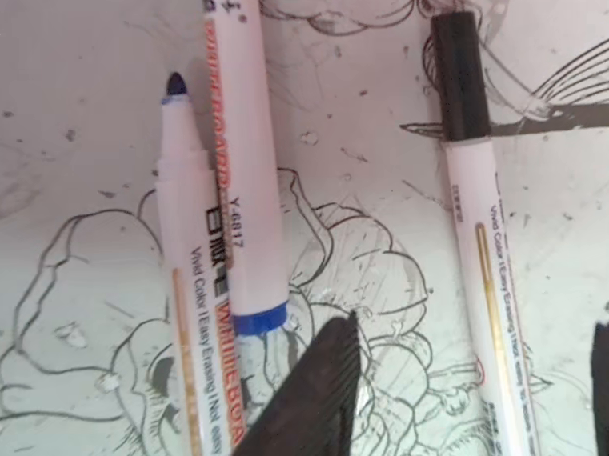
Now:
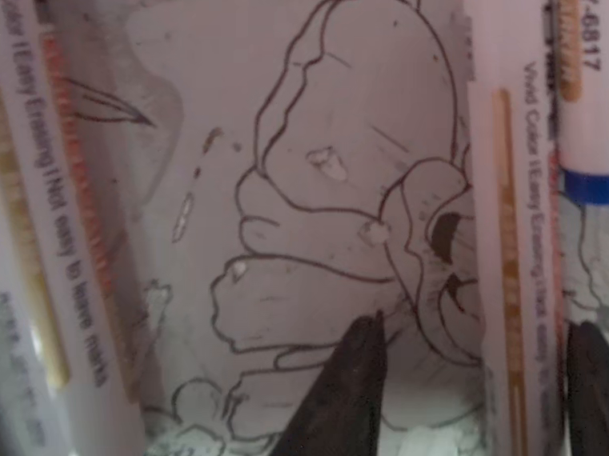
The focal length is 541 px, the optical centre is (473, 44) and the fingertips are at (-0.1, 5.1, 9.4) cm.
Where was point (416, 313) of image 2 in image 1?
[141, 440]
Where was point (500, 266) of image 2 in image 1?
[184, 389]
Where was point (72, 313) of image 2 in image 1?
out of view
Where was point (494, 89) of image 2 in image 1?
[172, 268]
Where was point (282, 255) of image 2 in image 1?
[34, 412]
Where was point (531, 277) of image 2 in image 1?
[205, 393]
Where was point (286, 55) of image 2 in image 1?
[40, 261]
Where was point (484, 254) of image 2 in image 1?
[178, 383]
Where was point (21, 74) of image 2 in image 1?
out of view
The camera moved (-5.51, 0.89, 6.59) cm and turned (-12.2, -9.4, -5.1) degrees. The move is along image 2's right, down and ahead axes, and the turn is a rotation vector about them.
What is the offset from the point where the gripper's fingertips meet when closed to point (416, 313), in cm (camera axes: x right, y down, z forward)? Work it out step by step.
In image 1: (141, 440)
Lens distortion: small
Corrected for the turn = (141, 440) rotated by (12.2, 9.4, 5.1) degrees = (258, 242)
Shift in x = 258 - 416 = -158 px
Pixels from centre = 258 - 473 = -215 px
Depth = (focal length * move right - pixels from centre * move ahead) / shift = (541 * (-5.51) - (-215) * 6.59) / (-158) = (-2980.91 - (-1416.85)) / (-158) = -1564.06 / (-158) = 9.9 cm
Right of the camera ~ -1.0 cm
Down from the camera ~ 4.6 cm
From the fingertips = (right, down, depth) - fingertips = (-1.0, 4.6, 9.9) - (-0.1, 5.1, 9.4) = (-0.9, -0.5, 0.5) cm
Between the fingers? maybe
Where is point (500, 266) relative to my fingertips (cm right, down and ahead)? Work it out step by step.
In image 1: (184, 389)
Lens distortion: small
Corrected for the turn = (184, 389) rotated by (12.2, 9.4, 5.1) degrees = (291, 209)
Shift in x = 291 - 500 = -209 px
Pixels from centre = 291 - 473 = -182 px
Depth = (focal length * move right - pixels from centre * move ahead) / shift = (541 * (-5.51) - (-182) * 6.59) / (-209) = (-2980.91 - (-1199.38)) / (-209) = -1781.53 / (-209) = 8.5 cm
Right of the camera ~ 0.4 cm
Down from the camera ~ 3.3 cm
From the fingertips = (right, down, depth) - fingertips = (0.4, 3.3, 8.5) - (-0.1, 5.1, 9.4) = (0.5, -1.8, -0.9) cm
Between the fingers? no
